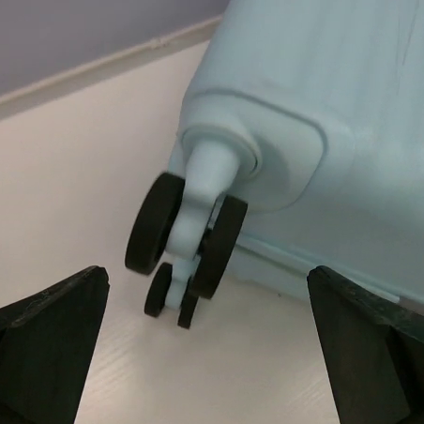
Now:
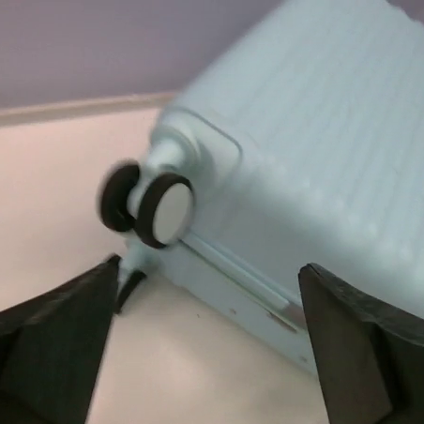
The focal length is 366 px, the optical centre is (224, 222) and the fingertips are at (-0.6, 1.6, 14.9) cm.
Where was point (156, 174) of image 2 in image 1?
[213, 209]
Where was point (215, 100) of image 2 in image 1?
[262, 63]
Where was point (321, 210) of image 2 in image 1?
out of view
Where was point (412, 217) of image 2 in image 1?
out of view
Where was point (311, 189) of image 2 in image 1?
out of view
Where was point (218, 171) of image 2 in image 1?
[290, 168]
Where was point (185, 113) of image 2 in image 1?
[225, 97]
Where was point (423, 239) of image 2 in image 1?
out of view
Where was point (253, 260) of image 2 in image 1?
[346, 261]
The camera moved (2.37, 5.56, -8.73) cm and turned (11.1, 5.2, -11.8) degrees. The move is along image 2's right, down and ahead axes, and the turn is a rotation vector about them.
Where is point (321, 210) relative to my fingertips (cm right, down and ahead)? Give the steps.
In image 1: out of view, so can't triangulate
Depth: about 27.6 cm
Right of the camera = (x - centre x) * depth / focal length = (321 - 224) * 27.6 / 366 = 7.3 cm
Down from the camera = (y - centre y) * depth / focal length = (210 - 222) * 27.6 / 366 = -0.9 cm
From the fingertips = (right, down, depth) - fingertips = (7.3, -0.9, 27.6) - (-0.6, 1.6, 14.9) = (7.9, -2.5, 12.7) cm
Would the fingertips close on that exact spot? no
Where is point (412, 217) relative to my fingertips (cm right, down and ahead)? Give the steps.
In image 1: out of view, so can't triangulate
Depth: about 29.8 cm
Right of the camera = (x - centre x) * depth / focal length = (412 - 224) * 29.8 / 366 = 15.3 cm
Down from the camera = (y - centre y) * depth / focal length = (217 - 222) * 29.8 / 366 = -0.4 cm
From the fingertips = (right, down, depth) - fingertips = (15.3, -0.4, 29.8) - (-0.6, 1.6, 14.9) = (15.9, -2.0, 14.9) cm
Would the fingertips close on that exact spot? no
